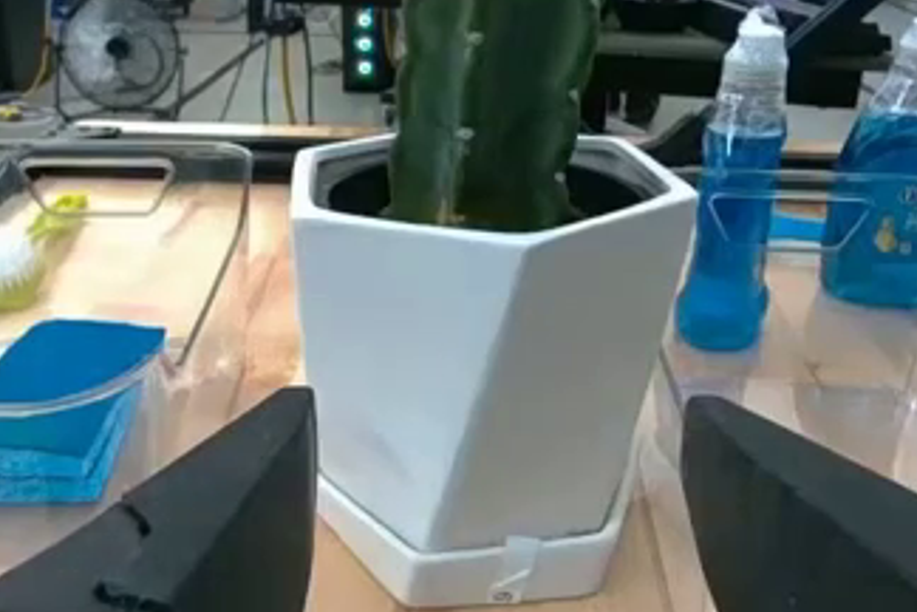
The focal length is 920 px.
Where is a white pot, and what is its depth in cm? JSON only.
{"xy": [476, 366], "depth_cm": 28.2}
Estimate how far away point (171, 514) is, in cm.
7.3
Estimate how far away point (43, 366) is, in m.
0.401
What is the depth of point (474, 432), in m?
0.295
